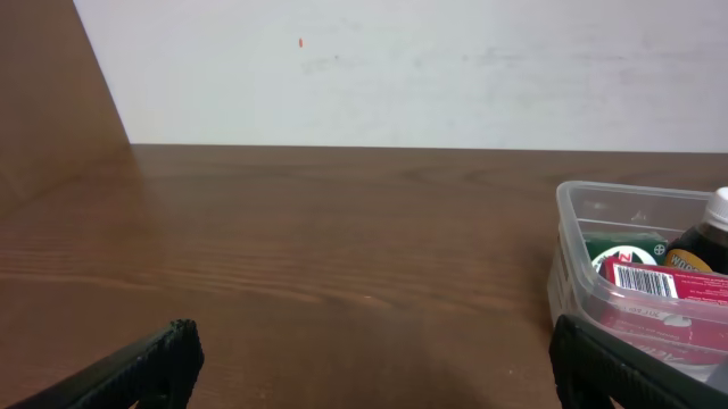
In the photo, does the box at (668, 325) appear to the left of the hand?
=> no
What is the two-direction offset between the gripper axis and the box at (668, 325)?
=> It's 0.16 metres right and 0.07 metres down in the gripper's frame.
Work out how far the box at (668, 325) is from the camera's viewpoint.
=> 0.20 metres or so.
